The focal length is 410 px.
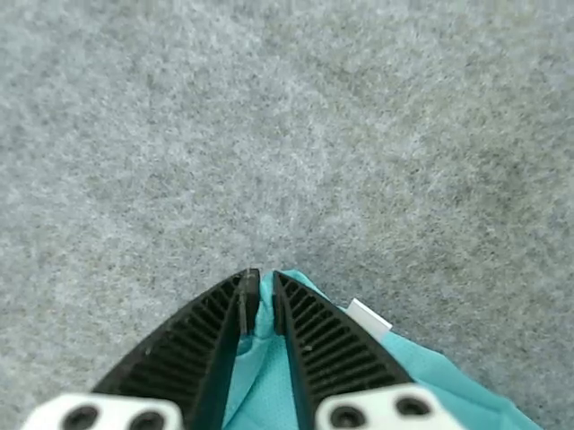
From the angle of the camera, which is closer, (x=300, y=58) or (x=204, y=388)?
(x=204, y=388)

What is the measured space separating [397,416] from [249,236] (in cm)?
8.3

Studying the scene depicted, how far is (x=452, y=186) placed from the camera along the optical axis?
0.457ft

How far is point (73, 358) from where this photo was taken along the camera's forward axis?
146mm

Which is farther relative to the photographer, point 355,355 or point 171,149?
point 171,149

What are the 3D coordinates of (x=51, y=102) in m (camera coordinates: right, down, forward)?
(-0.075, -0.036, 0.135)

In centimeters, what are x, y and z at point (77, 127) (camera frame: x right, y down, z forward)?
(-6.6, -2.8, 13.6)

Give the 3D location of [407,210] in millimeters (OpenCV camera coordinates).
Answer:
(44, 0, 140)

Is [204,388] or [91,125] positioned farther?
[91,125]

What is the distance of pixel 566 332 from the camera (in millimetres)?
146

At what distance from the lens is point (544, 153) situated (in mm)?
138

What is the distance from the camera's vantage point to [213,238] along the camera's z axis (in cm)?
14.1

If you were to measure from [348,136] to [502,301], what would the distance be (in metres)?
0.080

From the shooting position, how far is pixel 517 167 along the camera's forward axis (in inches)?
5.46

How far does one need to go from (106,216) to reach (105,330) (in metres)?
0.041

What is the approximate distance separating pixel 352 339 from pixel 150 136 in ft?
0.301

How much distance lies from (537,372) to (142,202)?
0.504ft

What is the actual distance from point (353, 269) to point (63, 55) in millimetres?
120

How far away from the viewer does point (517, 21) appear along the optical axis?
0.133 meters

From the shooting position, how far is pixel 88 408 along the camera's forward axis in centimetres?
6.9

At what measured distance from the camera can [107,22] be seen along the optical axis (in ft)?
0.433
